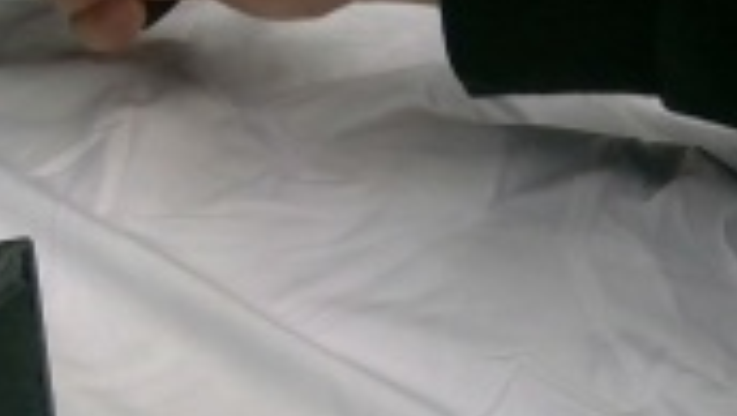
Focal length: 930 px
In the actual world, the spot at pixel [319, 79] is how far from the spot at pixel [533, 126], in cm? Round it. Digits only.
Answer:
7
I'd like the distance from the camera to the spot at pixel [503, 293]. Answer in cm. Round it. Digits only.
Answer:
24
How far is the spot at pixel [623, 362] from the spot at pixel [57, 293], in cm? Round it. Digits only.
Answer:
14
